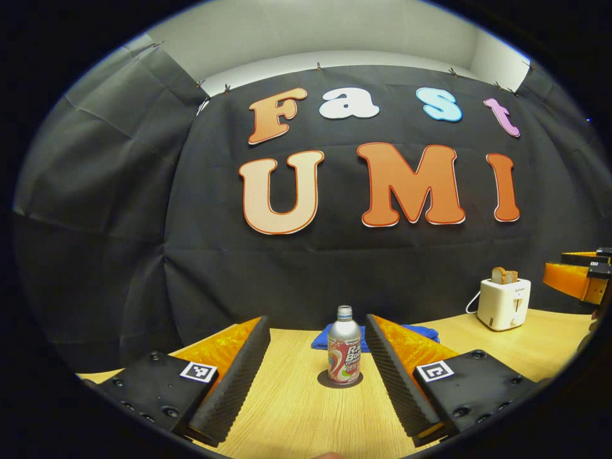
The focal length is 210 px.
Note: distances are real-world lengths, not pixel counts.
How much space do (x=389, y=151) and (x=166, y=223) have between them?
0.947 m

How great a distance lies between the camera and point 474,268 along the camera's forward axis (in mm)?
539

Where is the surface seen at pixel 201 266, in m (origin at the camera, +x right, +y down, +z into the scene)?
(-0.405, 0.162, 0.707)

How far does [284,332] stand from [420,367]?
2.164 ft

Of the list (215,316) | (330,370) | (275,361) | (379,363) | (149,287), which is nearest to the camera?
(379,363)

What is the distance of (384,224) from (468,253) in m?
0.353

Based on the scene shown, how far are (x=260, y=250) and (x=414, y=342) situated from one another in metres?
0.638

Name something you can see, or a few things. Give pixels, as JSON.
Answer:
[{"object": "pale wooden table", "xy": [300, 414]}]

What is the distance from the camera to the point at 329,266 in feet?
2.134

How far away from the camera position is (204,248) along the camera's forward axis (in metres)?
0.722

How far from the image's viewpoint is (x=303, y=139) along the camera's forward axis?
0.732m

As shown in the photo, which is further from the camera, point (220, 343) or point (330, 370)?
point (330, 370)

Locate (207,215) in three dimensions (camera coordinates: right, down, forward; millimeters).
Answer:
(-391, -65, 742)

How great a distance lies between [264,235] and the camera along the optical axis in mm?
694

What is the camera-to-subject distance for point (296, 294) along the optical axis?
65.9cm

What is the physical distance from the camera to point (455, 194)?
58.0 centimetres

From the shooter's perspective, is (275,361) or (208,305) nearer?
(275,361)

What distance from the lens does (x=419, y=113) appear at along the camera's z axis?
666 millimetres
